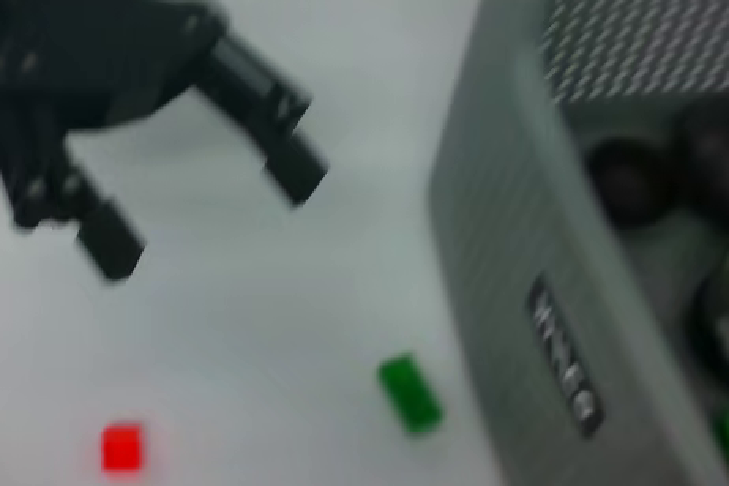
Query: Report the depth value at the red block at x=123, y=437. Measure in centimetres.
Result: 38.6 centimetres
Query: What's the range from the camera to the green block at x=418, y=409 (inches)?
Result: 15.7 inches
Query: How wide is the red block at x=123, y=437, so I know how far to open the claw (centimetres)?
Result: 1.6 centimetres
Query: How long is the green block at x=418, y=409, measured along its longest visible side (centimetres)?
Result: 3.2 centimetres
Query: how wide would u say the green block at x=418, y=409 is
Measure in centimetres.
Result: 1.7 centimetres
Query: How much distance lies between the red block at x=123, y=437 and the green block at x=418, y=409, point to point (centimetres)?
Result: 12.2 centimetres
